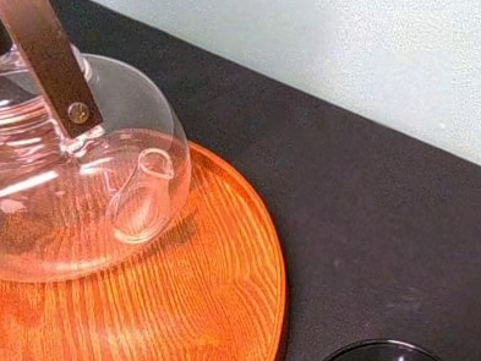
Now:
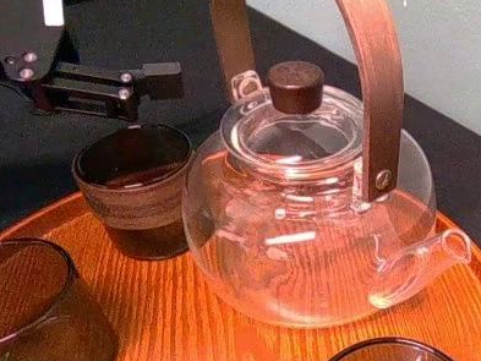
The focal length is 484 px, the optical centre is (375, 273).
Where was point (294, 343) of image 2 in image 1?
[59, 296]
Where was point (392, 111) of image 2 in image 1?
[51, 38]
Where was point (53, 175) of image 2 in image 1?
out of view
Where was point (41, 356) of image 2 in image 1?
out of view
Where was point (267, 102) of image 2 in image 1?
out of view
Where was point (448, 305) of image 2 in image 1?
[218, 233]
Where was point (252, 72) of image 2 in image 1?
out of view
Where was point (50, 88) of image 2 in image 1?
out of view
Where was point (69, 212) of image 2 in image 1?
out of view
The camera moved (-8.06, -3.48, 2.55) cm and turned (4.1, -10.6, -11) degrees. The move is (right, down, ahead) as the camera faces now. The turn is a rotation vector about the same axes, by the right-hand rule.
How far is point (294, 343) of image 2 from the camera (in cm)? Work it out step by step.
Match in image 1: (59, 296)
Lens distortion: small
With the camera's turn undone = (59, 296) rotated by (-4.1, 10.6, 11) degrees = (171, 280)
Shift in x = 171 − 294 = -123 px
Pixels from centre = 171 − 375 = -204 px
Depth = (focal length × move right − pixels from centre × move ahead) ÷ shift = (484 × (-8.06) − (-204) × 2.55) ÷ (-123) = (-3901.04 − (-520.2)) ÷ (-123) = -3380.84 ÷ (-123) = 27.5 cm
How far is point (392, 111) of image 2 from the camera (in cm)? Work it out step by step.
Match in image 1: (51, 38)
Lens distortion: too large to triangulate
Depth by eye ≈ 19.1 cm
